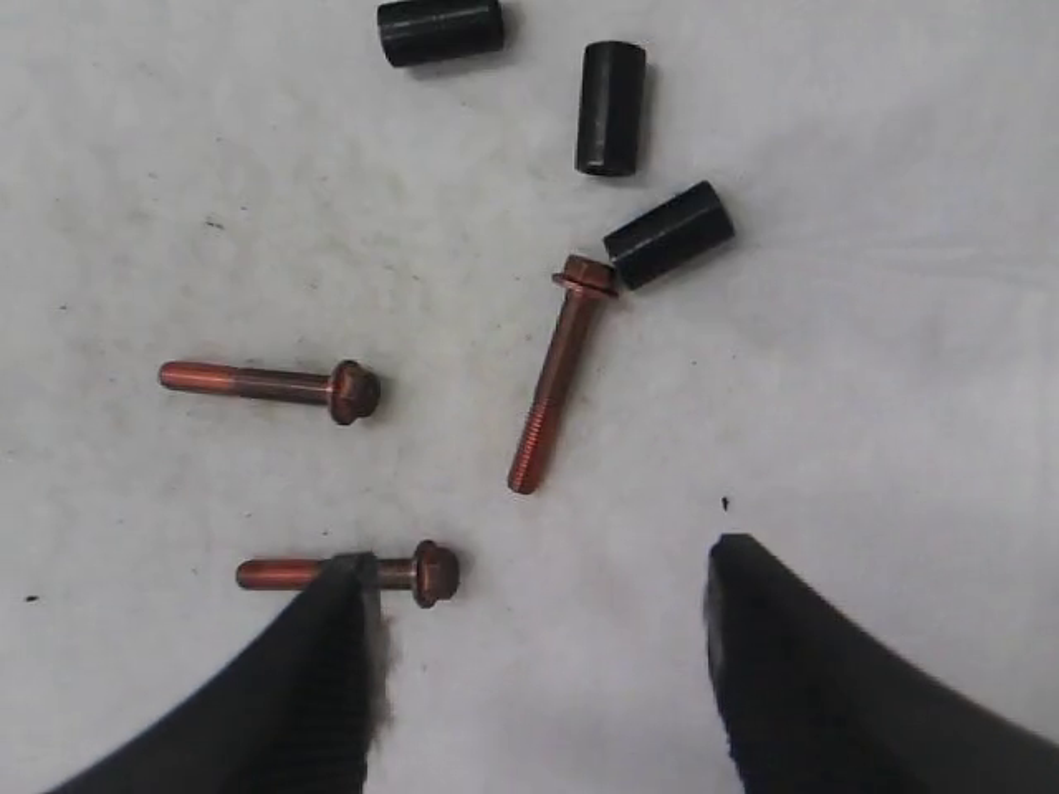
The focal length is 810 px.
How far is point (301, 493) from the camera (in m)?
0.27
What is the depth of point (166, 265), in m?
0.27
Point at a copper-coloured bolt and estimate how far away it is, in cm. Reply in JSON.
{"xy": [427, 574], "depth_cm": 24.5}
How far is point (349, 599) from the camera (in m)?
0.10
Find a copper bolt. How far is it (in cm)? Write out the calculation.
Position in the image: (586, 280)
Opposite edges: (538, 487), (590, 260)
Size in pixels = √((590 − 538)² + (487 − 260)²) = 233 px
Actual size ≈ 7.2 cm
Distance = focal length × actual size / size in pixels = 810 × 7.2 / 233 = 25.0 cm
